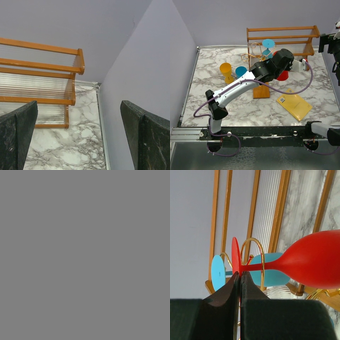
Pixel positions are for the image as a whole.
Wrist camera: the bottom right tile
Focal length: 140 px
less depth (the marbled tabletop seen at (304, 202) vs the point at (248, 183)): marbled tabletop seen at (304, 202)
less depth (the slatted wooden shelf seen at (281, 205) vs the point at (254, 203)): slatted wooden shelf seen at (281, 205)
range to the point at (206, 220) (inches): 22
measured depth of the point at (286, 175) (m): 0.36
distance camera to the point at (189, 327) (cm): 3
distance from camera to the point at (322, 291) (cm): 31
